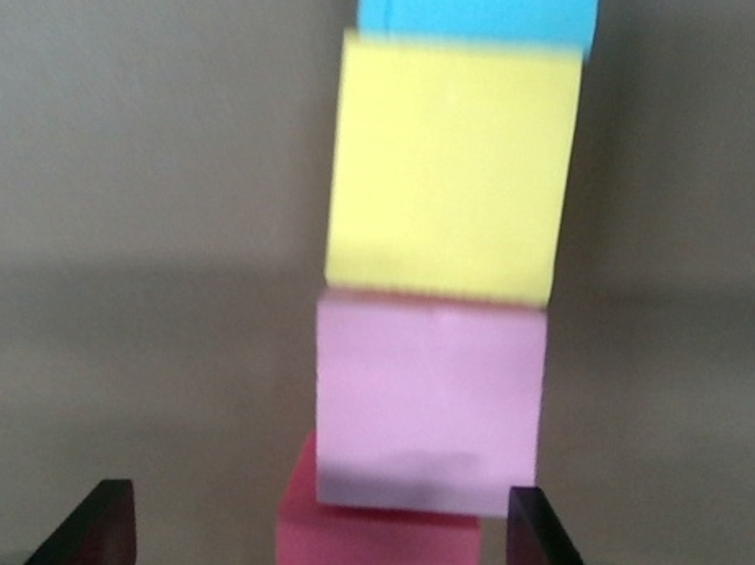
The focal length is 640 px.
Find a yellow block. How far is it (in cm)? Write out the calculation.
Location: (452, 143)
Edge pixels: (441, 294), (463, 46)
Size in pixels = √((463 - 441)² + (294 - 46)²) = 249 px
Actual size ≈ 6.3 cm
Distance = focal length × actual size / size in pixels = 640 × 6.3 / 249 = 16.2 cm
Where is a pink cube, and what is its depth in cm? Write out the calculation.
Location: (428, 384)
Edge pixels: (317, 396), (538, 414)
Size in pixels = √((538 - 317)² + (414 - 396)²) = 222 px
Actual size ≈ 5.8 cm
Distance = focal length × actual size / size in pixels = 640 × 5.8 / 222 = 16.7 cm
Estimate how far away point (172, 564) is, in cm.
25.4
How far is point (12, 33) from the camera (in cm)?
22.2
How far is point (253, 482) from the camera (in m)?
0.245
